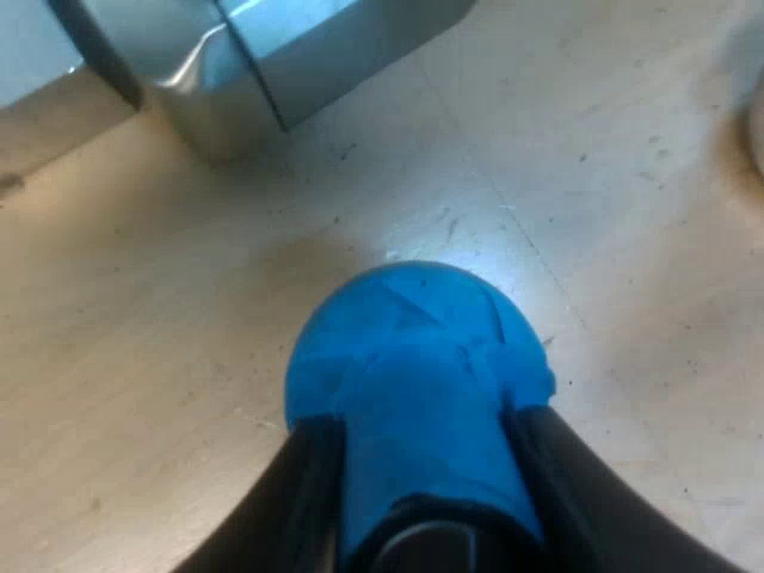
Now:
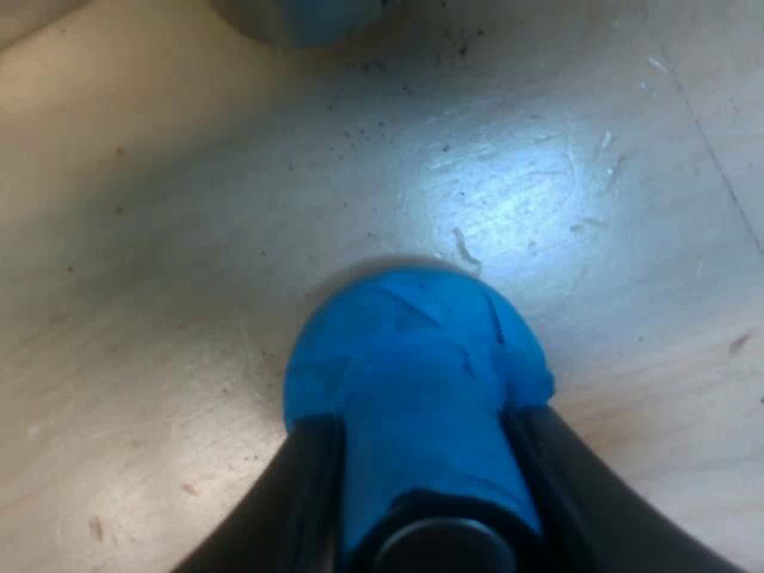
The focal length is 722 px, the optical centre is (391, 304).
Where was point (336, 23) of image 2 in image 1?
[257, 145]
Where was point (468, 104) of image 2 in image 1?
[349, 191]
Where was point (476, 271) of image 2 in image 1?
hidden
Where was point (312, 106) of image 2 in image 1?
[245, 198]
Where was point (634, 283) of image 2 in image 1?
hidden
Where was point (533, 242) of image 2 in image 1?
hidden
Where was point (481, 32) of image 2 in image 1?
[354, 146]
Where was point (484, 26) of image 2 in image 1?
[355, 142]
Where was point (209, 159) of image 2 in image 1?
[177, 237]
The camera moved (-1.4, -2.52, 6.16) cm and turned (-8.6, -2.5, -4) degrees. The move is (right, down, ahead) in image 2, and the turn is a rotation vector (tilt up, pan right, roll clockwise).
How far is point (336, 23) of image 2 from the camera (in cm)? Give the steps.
In image 1: (257, 145)
Lens distortion: small
Without the rotation = (257, 145) rotated by (8.6, 2.5, 4) degrees = (300, 20)
Shift in x = 300 − 336 = -36 px
Pixels from centre = 300 − 391 = -91 px
Depth = (focal length × move right − pixels from centre × move ahead) / shift = (722 × (-1.4) − (-91) × 6.16) / (-36) = (-1010.8 − (-560.56)) / (-36) = -450.24 / (-36) = 12.5 cm
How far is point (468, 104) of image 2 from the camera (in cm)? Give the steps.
In image 1: (349, 191)
Lens distortion: small
Without the rotation = (349, 191) rotated by (8.6, 2.5, 4) degrees = (392, 75)
Shift in x = 392 − 468 = -76 px
Pixels from centre = 392 − 391 = 1 px
Depth = (focal length × move right − pixels from centre × move ahead) / shift = (722 × (-1.4) − 1 × 6.16) / (-76) = (-1010.8 − 6.16) / (-76) = -1016.96 / (-76) = 13.4 cm
